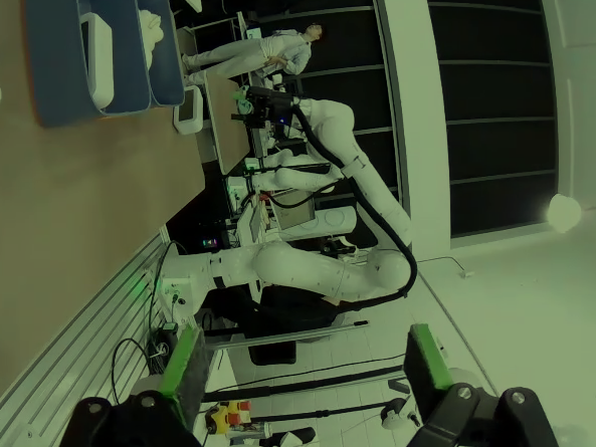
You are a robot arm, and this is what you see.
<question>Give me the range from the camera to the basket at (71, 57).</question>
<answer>33 cm</answer>
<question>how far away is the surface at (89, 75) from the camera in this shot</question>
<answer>38 cm</answer>
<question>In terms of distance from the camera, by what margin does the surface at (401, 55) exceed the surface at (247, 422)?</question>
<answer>243 cm</answer>
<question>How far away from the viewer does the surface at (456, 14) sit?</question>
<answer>346 cm</answer>
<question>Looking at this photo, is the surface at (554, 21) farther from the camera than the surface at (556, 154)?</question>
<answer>no</answer>
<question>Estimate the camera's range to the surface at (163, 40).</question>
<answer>67 cm</answer>
